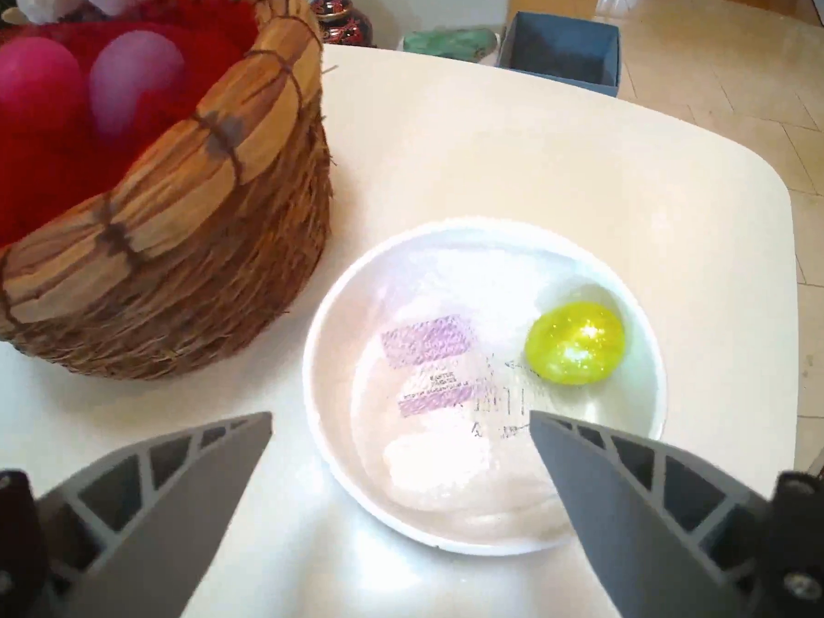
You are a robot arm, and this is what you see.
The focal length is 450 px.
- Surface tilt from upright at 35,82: 43 deg
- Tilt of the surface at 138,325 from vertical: 12 deg
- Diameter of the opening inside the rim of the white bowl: 12.9 cm
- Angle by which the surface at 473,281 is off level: 63 deg
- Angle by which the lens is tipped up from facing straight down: 31 deg
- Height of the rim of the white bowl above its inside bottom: 4.2 cm
